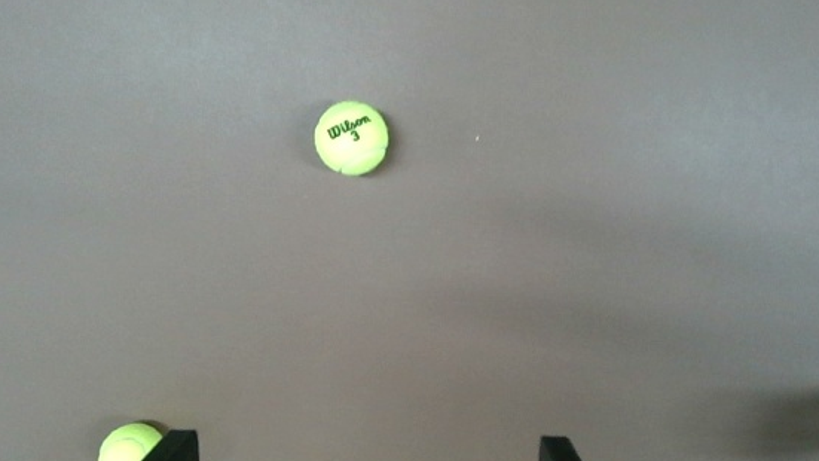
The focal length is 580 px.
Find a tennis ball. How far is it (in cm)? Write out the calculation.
Position in the image: (350, 131)
Edge pixels: (352, 101), (352, 174)
Apparent span = 174 - 101 = 73 px
Actual span: about 6.6 cm
Distance = focal length * actual span / apparent span = 580 * 6.6 / 73 = 52.4 cm
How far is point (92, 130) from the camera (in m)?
0.582
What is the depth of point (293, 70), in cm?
56.6
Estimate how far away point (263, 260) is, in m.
0.607
